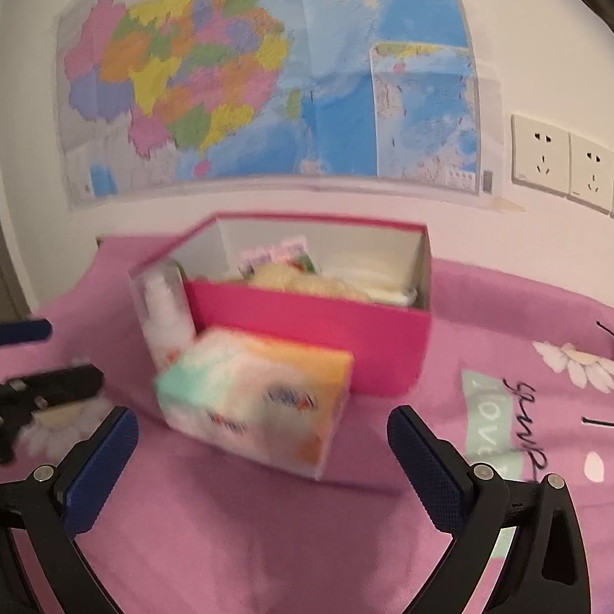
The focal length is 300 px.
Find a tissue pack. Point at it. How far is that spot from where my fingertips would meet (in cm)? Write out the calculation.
Where the fingertips would meet: pixel (265, 403), depth ≈ 12.9 cm
Tissue pack: pixel (257, 401), depth ≈ 18.4 cm
Ahead = object depth - fingertip depth = 18.4 - 12.9 = 5.5 cm
Right of the fingertips ≈ -0.5 cm
Down from the fingertips ≈ 1.3 cm
Straight-line distance = √(ahead² + right² + down²) = √(5.5² + (-0.5)² + 1.3²) = 5.7 cm
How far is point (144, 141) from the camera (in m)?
0.458
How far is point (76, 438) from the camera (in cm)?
22.5
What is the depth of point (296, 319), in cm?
22.6
